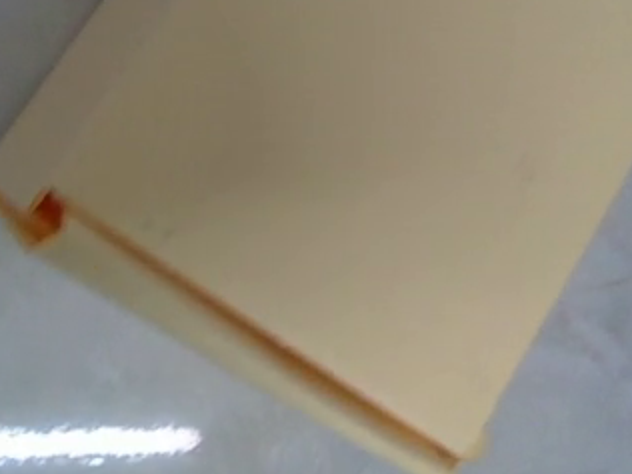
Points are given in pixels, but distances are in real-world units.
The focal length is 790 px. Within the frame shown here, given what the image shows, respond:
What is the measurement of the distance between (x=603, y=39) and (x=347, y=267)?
2.90 inches

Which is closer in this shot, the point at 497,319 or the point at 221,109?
the point at 221,109

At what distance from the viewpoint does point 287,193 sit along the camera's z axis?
0.431 feet

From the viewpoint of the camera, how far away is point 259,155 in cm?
12.7

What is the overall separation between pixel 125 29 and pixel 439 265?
72mm

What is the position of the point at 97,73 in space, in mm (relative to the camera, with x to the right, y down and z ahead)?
(-34, -26, 121)

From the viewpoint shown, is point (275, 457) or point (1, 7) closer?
point (1, 7)

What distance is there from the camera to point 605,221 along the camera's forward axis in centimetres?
23.7

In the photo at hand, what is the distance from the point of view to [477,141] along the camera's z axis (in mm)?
150

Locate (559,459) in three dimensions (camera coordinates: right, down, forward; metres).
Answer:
(0.076, 0.069, 0.250)

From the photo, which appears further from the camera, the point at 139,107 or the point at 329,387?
the point at 329,387

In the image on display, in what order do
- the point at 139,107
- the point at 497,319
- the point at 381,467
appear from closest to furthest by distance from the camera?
the point at 139,107 → the point at 497,319 → the point at 381,467

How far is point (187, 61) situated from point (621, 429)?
0.697ft

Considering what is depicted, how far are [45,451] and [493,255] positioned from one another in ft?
0.318

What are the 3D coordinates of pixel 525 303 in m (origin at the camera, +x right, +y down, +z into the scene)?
(0.043, 0.014, 0.166)

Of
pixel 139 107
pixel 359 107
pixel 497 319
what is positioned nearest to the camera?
pixel 139 107

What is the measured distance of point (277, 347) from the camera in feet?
0.453

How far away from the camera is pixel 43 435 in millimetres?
153

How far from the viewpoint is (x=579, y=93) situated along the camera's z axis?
6.36 inches

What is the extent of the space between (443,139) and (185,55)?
0.053 m

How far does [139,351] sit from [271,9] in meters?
0.076

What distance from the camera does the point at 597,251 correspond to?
9.36 inches

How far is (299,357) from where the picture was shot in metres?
0.140
